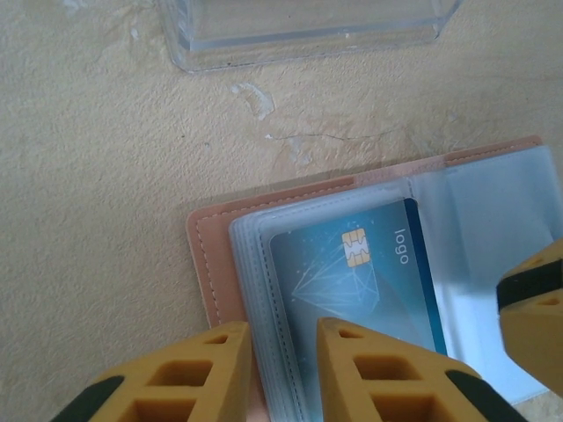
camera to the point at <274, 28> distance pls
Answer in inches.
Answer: 4.6 inches.
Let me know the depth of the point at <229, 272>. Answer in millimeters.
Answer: 108 millimeters.
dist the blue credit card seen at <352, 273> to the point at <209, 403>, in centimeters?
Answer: 6.4 centimeters.
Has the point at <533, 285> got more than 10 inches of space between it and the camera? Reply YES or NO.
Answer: NO.
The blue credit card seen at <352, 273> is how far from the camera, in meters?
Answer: 0.108 meters.
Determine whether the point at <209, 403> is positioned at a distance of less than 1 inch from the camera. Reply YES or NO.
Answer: NO.
